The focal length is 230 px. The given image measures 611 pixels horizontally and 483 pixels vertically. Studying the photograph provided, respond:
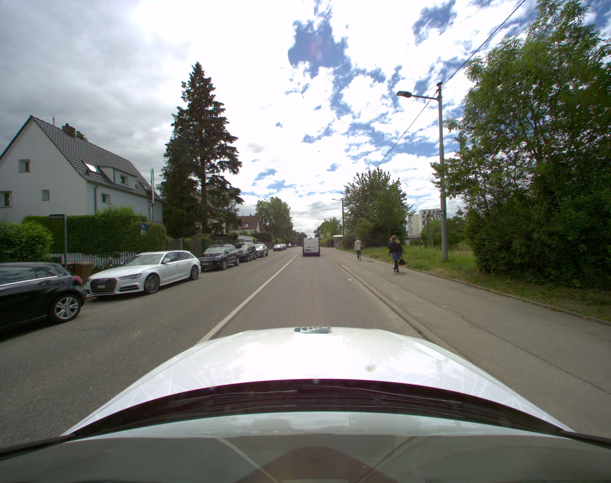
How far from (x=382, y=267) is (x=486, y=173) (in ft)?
19.8

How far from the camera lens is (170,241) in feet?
54.6

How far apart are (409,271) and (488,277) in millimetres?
3254

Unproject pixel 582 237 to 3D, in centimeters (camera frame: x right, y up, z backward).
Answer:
(605, 6, -507)

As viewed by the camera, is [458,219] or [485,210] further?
[458,219]

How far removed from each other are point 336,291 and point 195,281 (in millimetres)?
7004

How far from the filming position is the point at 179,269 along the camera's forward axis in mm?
9655

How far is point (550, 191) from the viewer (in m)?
5.89

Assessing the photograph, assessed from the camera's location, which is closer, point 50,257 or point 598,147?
point 598,147

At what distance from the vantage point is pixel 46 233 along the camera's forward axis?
29.2ft

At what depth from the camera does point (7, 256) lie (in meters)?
7.68

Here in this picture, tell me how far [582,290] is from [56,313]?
1173 cm

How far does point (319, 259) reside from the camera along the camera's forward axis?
19.8 m

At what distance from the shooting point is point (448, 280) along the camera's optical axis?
7842 mm

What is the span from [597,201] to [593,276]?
1.75 metres

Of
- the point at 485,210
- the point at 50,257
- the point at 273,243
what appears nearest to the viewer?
the point at 485,210

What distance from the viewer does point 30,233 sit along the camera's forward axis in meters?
8.36

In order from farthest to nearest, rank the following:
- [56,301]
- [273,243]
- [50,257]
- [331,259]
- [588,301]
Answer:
[273,243] > [331,259] > [50,257] > [56,301] > [588,301]

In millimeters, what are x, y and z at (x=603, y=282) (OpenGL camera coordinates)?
(6448, -909, -5012)

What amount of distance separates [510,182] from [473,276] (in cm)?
298

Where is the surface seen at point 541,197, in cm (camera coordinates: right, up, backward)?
(606, 111, -597)

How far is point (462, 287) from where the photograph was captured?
669cm

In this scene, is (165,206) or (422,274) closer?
(422,274)
